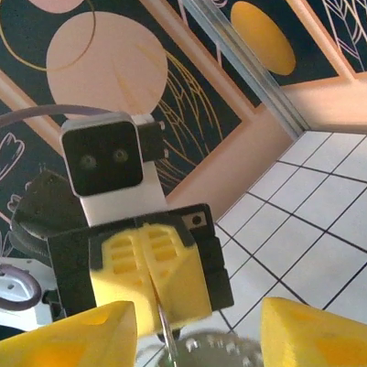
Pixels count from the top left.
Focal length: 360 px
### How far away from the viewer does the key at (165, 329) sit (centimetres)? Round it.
Roughly 14cm from the viewpoint.

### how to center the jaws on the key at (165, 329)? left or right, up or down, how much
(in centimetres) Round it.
Move 1cm to the left and 4cm down.

